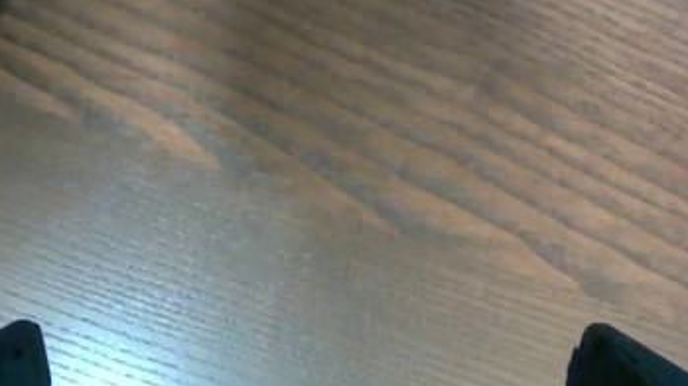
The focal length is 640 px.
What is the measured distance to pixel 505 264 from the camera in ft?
0.92

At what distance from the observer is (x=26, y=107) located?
246mm

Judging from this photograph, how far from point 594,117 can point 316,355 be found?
158 mm

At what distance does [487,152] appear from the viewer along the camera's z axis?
278mm

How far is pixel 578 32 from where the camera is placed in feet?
0.94

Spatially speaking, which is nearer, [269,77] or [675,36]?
[269,77]

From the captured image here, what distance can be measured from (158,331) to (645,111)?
23.0 cm

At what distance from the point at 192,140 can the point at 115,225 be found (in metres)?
0.04

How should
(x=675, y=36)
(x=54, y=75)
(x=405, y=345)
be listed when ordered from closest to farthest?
(x=54, y=75)
(x=405, y=345)
(x=675, y=36)

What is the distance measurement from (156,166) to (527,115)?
0.16 m

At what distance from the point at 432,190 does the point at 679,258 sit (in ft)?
0.38

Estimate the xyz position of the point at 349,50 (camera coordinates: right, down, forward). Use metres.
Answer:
(0.002, -0.061, 0.268)

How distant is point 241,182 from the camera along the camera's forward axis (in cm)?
26.1

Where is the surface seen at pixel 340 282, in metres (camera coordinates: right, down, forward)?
(-0.002, 0.036, 0.268)

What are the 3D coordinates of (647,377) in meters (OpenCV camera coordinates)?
(0.036, 0.022, 0.081)

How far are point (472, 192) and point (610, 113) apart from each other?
0.07 metres

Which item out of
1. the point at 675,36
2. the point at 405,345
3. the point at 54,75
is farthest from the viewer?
the point at 675,36

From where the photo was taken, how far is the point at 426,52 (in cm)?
27.4

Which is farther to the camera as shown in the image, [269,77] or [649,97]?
[649,97]

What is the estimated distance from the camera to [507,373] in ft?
0.92

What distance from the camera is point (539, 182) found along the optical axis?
282 millimetres

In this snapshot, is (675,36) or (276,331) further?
(675,36)

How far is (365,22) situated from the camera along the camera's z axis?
270 millimetres
